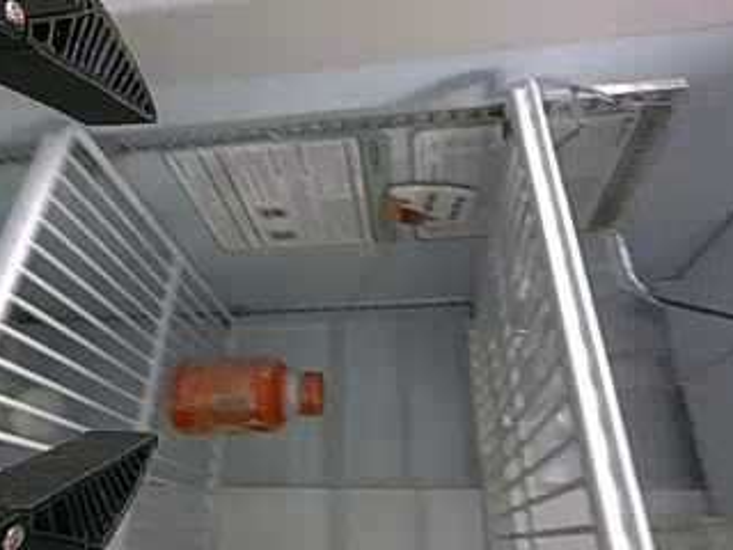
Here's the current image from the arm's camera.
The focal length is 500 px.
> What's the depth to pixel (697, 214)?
The depth is 41.6 cm.
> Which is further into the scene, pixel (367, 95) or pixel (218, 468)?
Pixel (218, 468), I'd say.
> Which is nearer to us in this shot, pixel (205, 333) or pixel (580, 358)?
pixel (580, 358)
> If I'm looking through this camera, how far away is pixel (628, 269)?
The depth is 23.4 cm.
